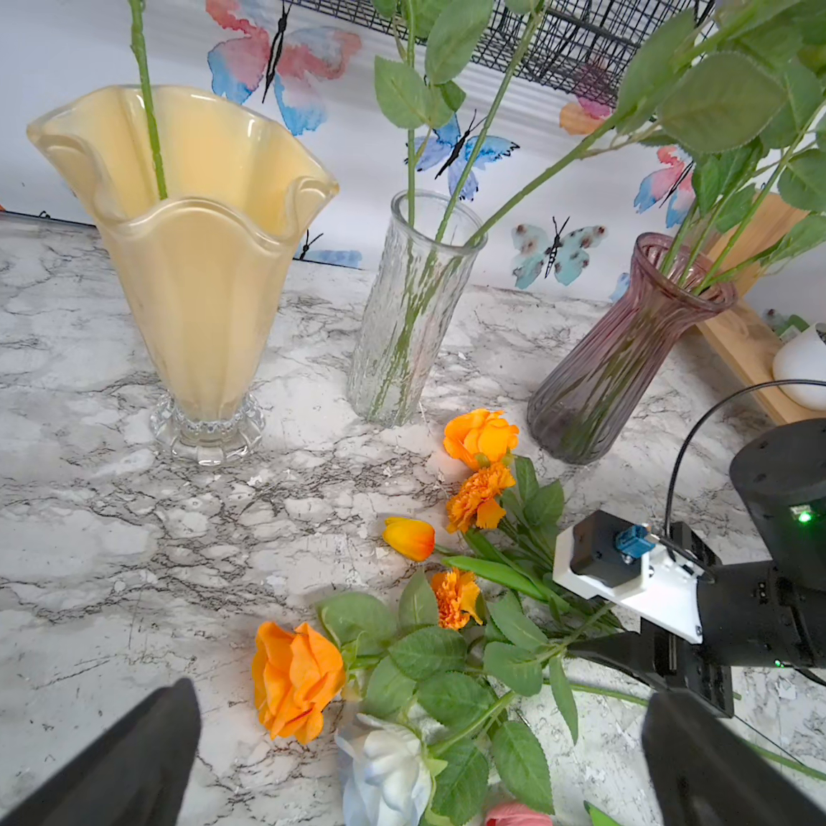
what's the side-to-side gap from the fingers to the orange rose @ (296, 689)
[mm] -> Left by 74 mm.
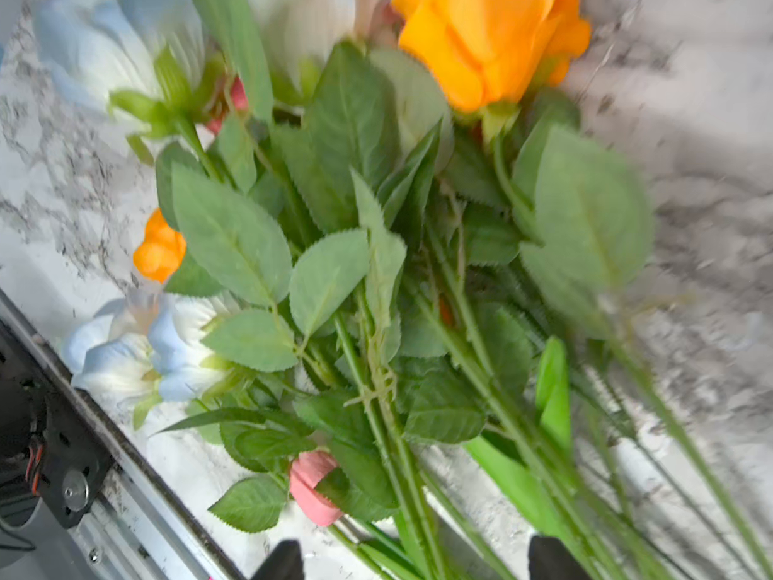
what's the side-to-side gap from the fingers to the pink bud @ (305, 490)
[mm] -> Left by 58 mm.
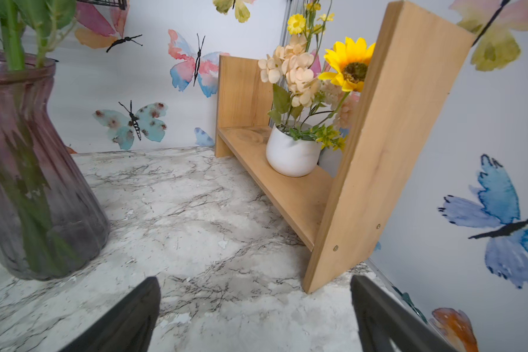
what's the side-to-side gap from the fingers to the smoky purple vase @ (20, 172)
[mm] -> Left by 199 mm.
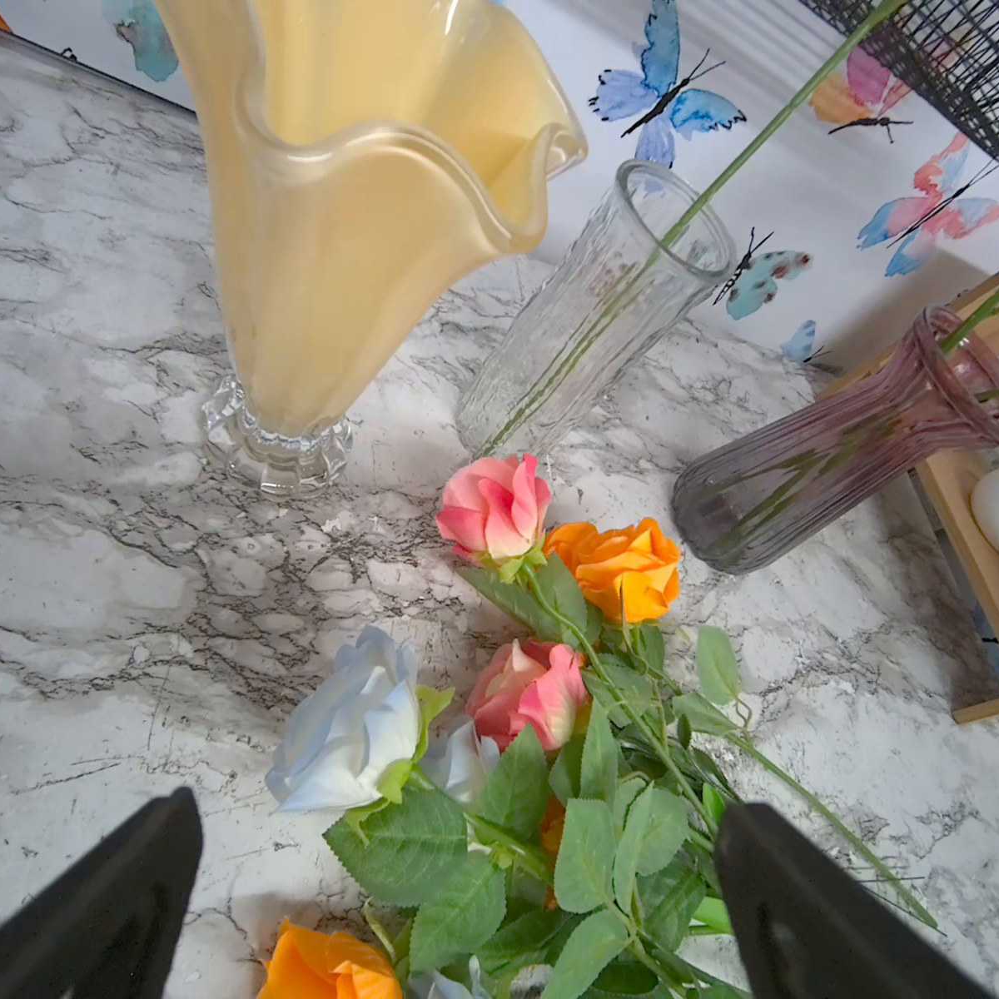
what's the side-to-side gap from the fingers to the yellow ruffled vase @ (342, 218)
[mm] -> Left by 34 mm.
